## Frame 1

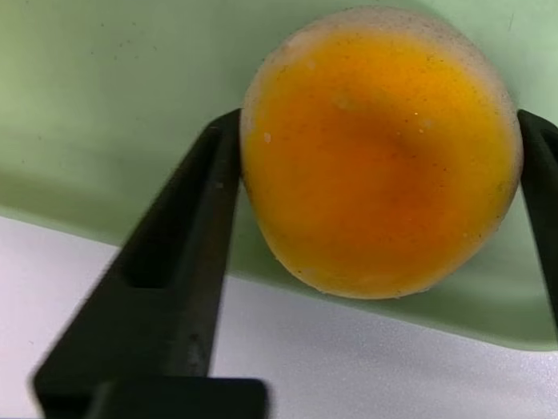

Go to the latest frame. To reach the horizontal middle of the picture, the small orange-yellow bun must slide left.
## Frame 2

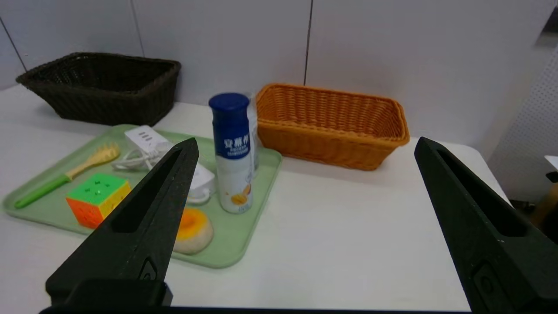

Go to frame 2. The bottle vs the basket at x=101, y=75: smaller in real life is the bottle.
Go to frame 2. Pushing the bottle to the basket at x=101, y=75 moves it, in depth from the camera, farther
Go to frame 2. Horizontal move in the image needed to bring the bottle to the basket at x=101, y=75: left.
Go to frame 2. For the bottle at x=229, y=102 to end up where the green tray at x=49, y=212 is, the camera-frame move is 11.0 inches to the left, 5.6 inches down and 3.2 inches forward.
